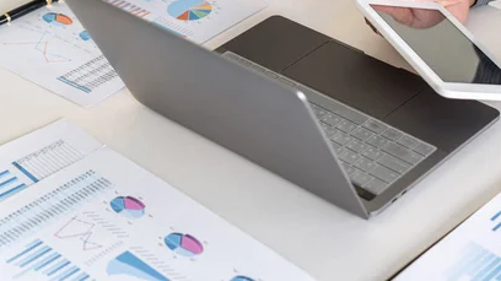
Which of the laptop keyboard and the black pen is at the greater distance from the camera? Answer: the black pen
